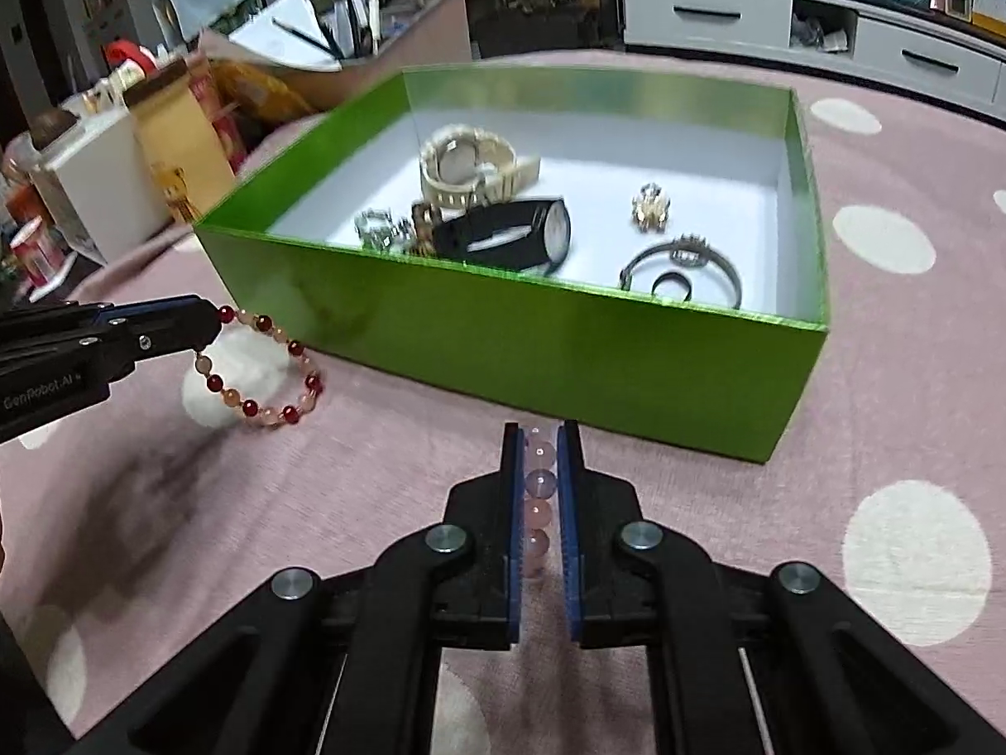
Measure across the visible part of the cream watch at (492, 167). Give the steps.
Actual size ~ 7.7 cm
Edges: (420, 167), (539, 167)
Apparent size = 539 - 420 = 119 px
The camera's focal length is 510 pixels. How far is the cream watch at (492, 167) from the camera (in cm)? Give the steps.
Distance from the camera = focal length * actual size / apparent size = 510 * 7.7 / 119 = 33.0 cm
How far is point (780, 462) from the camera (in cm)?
17.5
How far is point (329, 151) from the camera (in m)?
0.292
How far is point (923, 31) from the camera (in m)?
1.176
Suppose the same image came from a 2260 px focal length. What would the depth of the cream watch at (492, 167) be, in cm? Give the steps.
Distance from the camera = focal length * actual size / apparent size = 2260 * 7.7 / 119 = 146.2 cm
